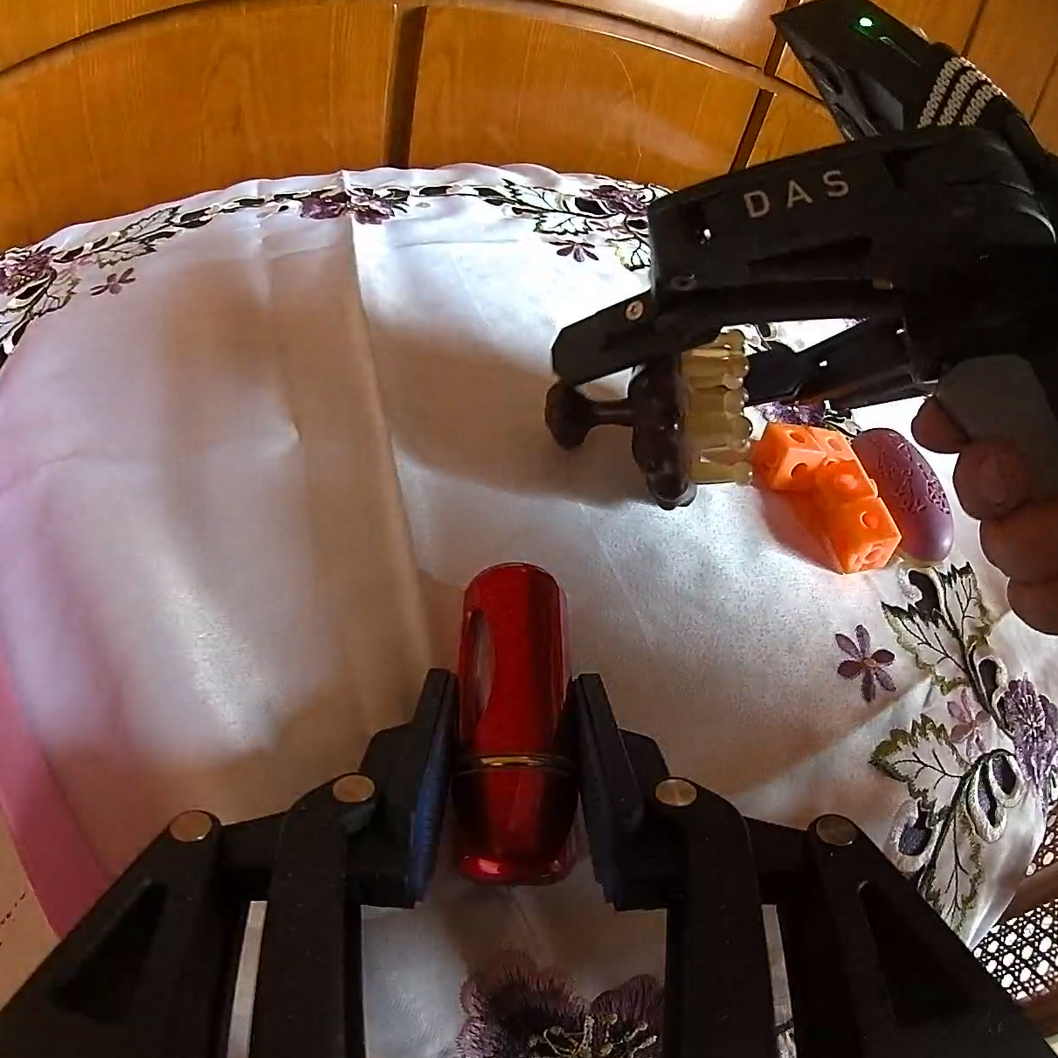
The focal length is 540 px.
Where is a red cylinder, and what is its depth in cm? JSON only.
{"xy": [516, 775], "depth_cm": 9.3}
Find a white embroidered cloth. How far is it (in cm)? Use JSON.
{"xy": [254, 411], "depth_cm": 16.3}
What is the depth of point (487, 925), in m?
0.091
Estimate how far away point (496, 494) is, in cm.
16.3
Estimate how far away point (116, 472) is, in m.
0.137
